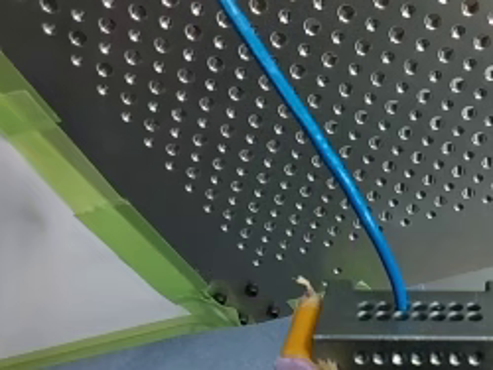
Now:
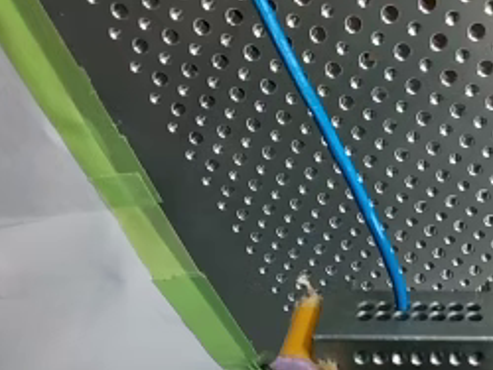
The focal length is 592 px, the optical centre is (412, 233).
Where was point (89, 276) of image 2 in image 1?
[7, 220]
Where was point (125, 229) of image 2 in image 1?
[29, 159]
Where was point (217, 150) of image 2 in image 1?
[106, 50]
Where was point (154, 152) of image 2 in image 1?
[36, 62]
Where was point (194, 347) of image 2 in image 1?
[139, 284]
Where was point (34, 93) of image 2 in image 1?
out of view
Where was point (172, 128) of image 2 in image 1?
[49, 30]
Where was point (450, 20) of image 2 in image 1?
out of view
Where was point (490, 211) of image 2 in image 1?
[422, 85]
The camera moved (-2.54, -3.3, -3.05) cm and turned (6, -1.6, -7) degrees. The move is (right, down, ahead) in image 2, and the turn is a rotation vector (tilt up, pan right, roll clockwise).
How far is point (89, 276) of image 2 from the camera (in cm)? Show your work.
In image 1: (7, 220)
Lens distortion: small
With the camera's turn undone = (7, 220) rotated by (-6, 1.6, 7) degrees = (32, 234)
Disparity in x = 32 - 89 = -57 px
Pixels from centre = 32 - 412 = -380 px
Depth = (focal length · move right - pixels from centre · move ahead) / disparity = (592 · (-2.54) - (-380) · (-3.05)) / (-57) = (-1503.68 - 1159) / (-57) = -2662.68 / (-57) = 46.7 cm
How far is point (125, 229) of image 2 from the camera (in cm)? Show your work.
In image 1: (29, 159)
Lens distortion: small
With the camera's turn undone = (29, 159) rotated by (-6, 1.6, 7) degrees = (64, 178)
Disparity in x = 64 - 125 = -61 px
Pixels from centre = 64 - 412 = -348 px
Depth = (focal length · move right - pixels from centre · move ahead) / disparity = (592 · (-2.54) - (-348) · (-3.05)) / (-61) = (-1503.68 - 1061.4) / (-61) = -2565.08 / (-61) = 42.1 cm
